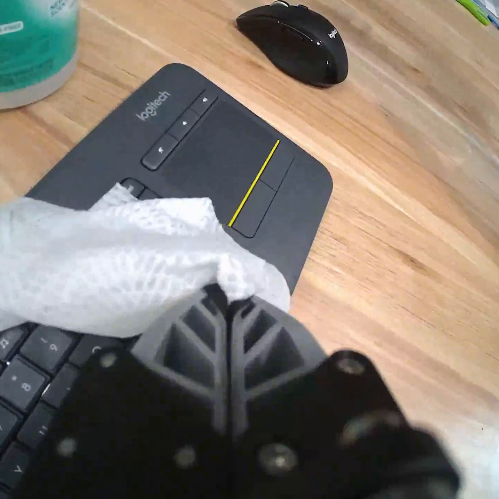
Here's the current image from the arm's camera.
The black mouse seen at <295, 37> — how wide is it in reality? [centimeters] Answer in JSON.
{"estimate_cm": 5.8}

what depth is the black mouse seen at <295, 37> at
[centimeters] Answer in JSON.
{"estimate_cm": 26.6}

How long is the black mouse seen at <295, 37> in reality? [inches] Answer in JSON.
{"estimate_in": 3.6}

